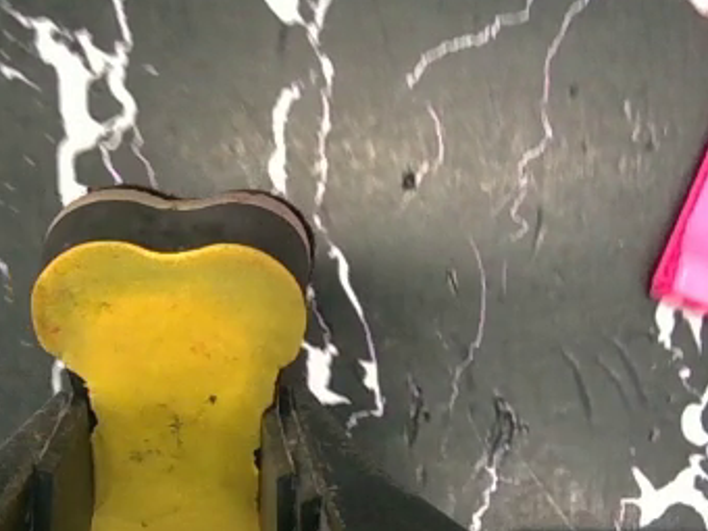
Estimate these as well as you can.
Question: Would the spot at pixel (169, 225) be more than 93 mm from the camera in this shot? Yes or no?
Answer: Yes.

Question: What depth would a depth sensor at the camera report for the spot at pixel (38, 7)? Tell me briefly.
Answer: The spot at pixel (38, 7) sits about 225 mm away.

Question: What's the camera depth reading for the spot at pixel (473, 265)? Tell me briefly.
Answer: Estimated at 227 mm.

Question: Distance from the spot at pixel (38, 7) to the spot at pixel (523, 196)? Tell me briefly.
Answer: approx 131 mm

